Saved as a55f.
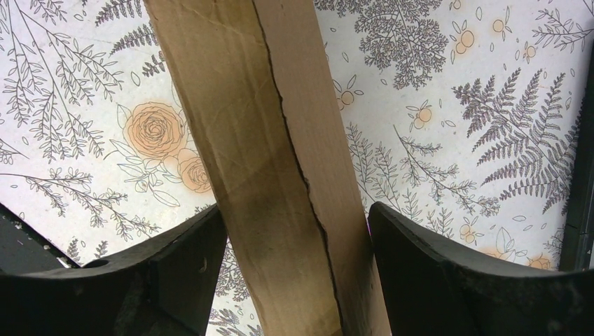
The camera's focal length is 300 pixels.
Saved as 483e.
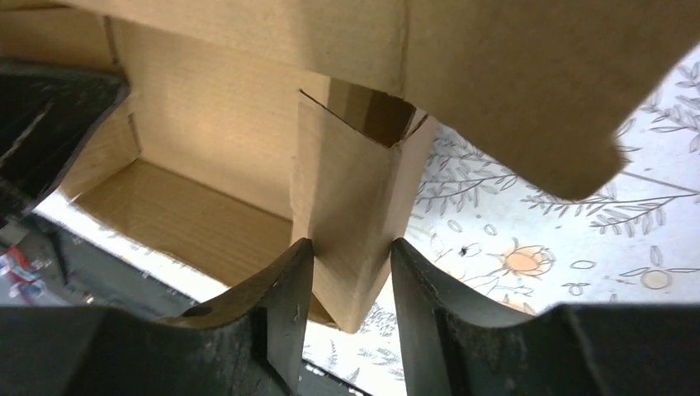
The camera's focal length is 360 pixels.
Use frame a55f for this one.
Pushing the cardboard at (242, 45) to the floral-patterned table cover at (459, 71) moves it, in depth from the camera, farther
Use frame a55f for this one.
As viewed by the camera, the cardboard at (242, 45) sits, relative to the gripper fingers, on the left.
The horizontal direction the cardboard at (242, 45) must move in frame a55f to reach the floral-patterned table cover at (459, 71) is right.
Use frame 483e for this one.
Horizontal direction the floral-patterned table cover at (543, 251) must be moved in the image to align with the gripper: left.
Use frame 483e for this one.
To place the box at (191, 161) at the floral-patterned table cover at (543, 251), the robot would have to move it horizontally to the right in the image.
